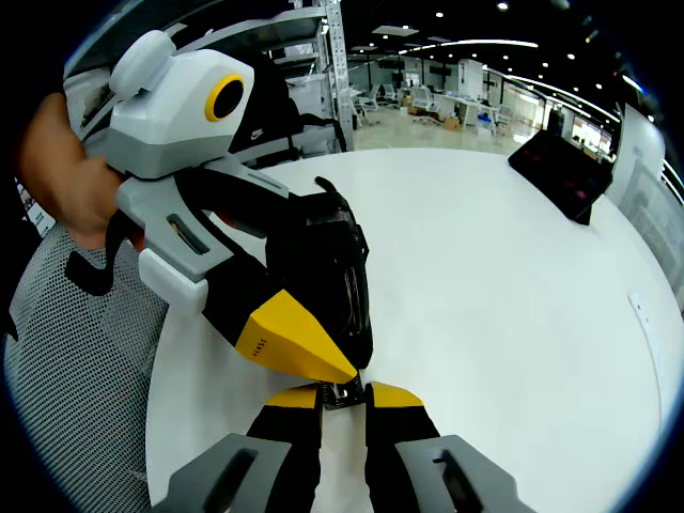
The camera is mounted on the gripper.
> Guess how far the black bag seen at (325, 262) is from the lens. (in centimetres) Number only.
10.4
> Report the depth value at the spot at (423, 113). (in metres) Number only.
3.201
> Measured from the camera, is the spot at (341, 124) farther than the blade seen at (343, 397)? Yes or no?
yes
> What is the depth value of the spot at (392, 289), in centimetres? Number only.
18.0
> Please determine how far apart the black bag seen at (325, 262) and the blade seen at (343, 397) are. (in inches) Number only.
3.1
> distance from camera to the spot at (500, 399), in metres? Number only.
0.107
